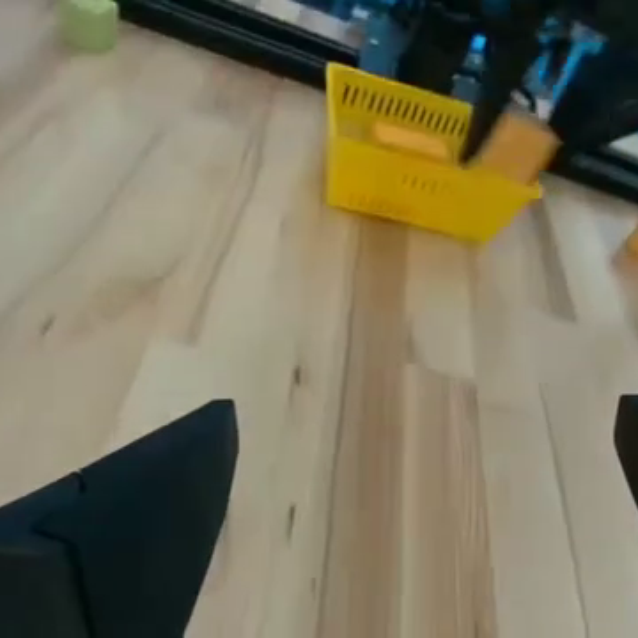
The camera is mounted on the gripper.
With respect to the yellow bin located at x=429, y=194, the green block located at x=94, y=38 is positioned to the left in the frame.
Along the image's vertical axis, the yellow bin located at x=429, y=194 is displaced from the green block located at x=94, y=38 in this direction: down.
